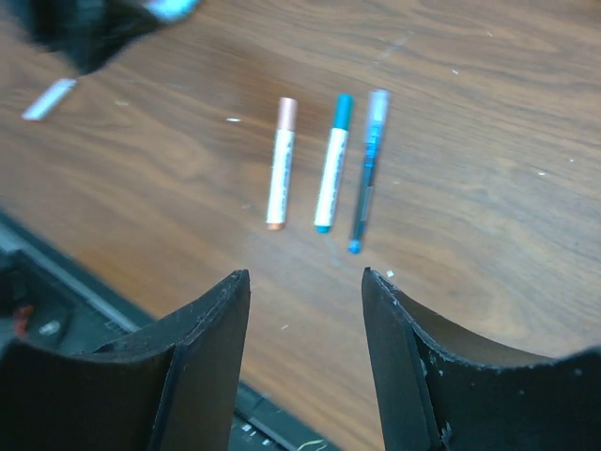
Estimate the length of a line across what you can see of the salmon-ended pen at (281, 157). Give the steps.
True span ≈ 12.2 cm
Endpoints: (274, 230), (288, 98)
Apparent span = sqrt((288 - 274)^2 + (230 - 98)^2) = 133 px
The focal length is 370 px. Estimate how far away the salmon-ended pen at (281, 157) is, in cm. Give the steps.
Depth = focal length * true span / apparent span = 370 * 12.2 / 133 = 33.9 cm
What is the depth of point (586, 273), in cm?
26.7
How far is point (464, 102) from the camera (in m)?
0.297
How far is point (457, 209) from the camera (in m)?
0.297
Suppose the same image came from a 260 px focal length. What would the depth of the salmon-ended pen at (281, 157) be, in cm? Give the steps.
Depth = focal length * true span / apparent span = 260 * 12.2 / 133 = 23.8 cm
